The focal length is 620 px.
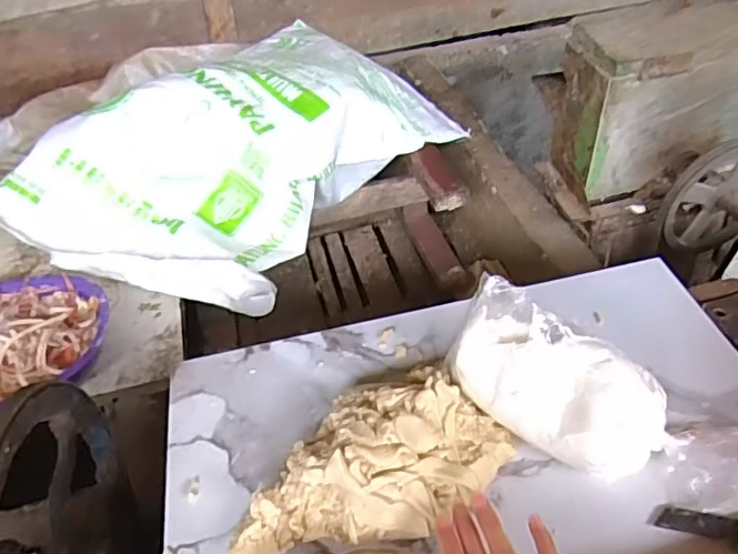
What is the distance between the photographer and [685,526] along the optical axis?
430 mm

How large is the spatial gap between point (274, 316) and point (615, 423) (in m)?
0.77

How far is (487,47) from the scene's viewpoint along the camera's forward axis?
1.57 m

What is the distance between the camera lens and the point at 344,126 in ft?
3.28

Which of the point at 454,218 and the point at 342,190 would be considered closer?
the point at 342,190

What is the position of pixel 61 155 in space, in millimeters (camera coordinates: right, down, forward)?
(-445, -176, 928)

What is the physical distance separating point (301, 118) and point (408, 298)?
401 millimetres

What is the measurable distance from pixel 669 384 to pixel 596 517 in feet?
0.46

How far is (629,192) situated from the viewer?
978mm

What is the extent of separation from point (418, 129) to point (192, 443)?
0.71 m

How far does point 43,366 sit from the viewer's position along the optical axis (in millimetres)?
774

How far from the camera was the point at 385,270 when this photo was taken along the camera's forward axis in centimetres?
120.9

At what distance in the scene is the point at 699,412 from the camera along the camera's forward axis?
492mm

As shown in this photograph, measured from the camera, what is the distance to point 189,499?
490 millimetres

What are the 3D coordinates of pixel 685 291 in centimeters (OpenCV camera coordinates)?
(31.0, 1.4, 59.2)

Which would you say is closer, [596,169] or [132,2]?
[596,169]

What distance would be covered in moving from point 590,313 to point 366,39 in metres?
1.14

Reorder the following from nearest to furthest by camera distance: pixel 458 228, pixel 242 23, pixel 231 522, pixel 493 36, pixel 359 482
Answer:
pixel 359 482 → pixel 231 522 → pixel 458 228 → pixel 242 23 → pixel 493 36

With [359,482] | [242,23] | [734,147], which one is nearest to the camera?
[359,482]

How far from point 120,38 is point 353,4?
1.710 ft

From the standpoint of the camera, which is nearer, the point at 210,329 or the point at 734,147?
the point at 734,147

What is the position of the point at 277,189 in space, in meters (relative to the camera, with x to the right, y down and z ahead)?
(-0.137, -0.134, 0.954)

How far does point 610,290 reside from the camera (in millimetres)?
595
